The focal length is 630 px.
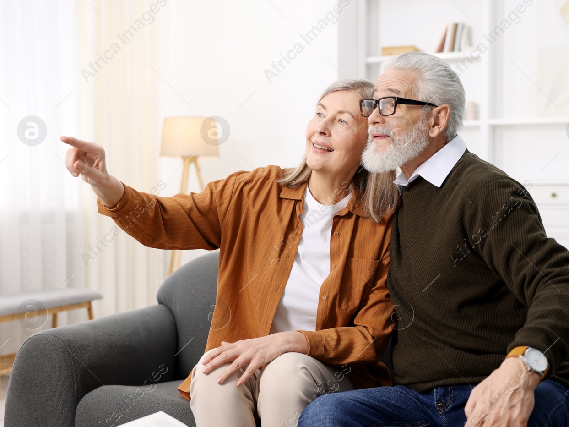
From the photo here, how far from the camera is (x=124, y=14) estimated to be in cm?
445

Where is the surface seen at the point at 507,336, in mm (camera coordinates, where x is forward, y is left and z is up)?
(1360, -489, -269)

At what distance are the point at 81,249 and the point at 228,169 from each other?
4.22ft

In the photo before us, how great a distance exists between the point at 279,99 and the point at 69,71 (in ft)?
4.77

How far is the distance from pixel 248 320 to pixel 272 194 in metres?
0.36

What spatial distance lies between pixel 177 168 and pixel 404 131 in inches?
132

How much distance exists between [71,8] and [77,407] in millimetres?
3132

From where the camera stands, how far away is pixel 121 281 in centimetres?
442

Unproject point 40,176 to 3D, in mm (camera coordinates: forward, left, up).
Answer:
(3847, 1469, 221)

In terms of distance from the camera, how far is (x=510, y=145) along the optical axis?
15.0ft

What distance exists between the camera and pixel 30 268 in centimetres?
373

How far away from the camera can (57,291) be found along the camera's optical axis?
353 cm

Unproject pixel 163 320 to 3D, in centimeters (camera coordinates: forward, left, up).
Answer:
(201, 38, -34)

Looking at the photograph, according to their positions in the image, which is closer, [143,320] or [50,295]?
[143,320]

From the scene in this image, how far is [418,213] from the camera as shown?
1.53m

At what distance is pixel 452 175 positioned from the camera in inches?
59.3

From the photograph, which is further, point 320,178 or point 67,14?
point 67,14

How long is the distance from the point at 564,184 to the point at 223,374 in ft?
10.7

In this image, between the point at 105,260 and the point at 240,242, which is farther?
the point at 105,260

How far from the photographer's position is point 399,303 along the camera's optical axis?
1.55 meters

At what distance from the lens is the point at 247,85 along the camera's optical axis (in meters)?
4.77

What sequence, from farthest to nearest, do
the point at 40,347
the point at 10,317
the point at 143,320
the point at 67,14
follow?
the point at 67,14, the point at 10,317, the point at 143,320, the point at 40,347

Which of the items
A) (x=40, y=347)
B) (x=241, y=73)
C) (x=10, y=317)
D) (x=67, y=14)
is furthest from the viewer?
(x=241, y=73)
